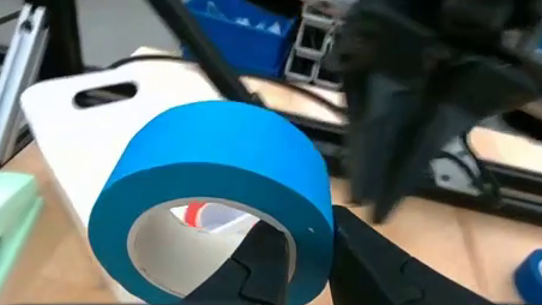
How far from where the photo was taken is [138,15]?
8.776 feet

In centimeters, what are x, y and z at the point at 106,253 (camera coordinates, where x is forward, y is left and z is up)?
(9.8, 4.2, -2.6)

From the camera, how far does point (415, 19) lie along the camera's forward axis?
151 mm

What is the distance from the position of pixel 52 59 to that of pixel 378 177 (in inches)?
13.54

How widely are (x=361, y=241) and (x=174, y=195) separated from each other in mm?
42

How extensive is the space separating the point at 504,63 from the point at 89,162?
25.9cm

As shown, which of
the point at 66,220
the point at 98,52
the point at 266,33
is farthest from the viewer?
the point at 98,52

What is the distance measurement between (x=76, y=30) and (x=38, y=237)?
197 millimetres

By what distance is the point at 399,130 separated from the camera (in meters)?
0.166

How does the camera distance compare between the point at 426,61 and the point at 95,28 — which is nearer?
the point at 426,61

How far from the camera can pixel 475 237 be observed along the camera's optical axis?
36.6 cm

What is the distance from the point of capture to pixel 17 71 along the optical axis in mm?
340

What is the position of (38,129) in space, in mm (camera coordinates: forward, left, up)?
(279, 170, 17)

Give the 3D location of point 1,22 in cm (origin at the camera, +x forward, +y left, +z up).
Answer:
(238.2, 168.2, 81.2)

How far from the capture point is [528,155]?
19.21 inches

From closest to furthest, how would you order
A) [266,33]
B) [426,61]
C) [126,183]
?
[126,183] < [426,61] < [266,33]

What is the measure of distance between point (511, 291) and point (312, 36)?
1834mm

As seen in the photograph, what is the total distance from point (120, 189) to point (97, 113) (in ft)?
0.906

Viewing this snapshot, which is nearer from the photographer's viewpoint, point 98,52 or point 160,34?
point 98,52

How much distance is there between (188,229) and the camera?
0.402 ft

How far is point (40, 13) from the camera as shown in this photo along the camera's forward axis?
0.345 meters

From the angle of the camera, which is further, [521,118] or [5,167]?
[5,167]

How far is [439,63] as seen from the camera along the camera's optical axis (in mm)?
159
